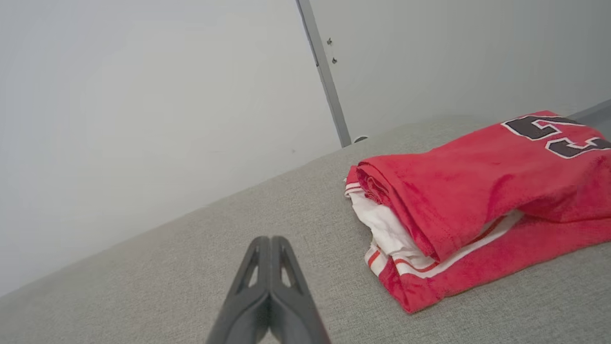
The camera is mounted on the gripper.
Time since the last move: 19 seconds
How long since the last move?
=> 19 seconds
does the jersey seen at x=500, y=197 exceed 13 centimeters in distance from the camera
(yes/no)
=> yes
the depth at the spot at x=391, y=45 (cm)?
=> 66.3 centimeters
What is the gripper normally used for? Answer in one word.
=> Grasping
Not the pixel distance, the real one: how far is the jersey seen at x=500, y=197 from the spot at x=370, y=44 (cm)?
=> 49.6 centimeters
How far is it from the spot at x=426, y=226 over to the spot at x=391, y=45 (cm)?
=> 51.7 centimeters
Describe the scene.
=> A folded piece of red and white fabric with dark, white-edged markings lies on a grey textured surface. Behind it is a pale, plain panel with a metal strip running down it. The tips of a grey gripper show at the bottom edge.
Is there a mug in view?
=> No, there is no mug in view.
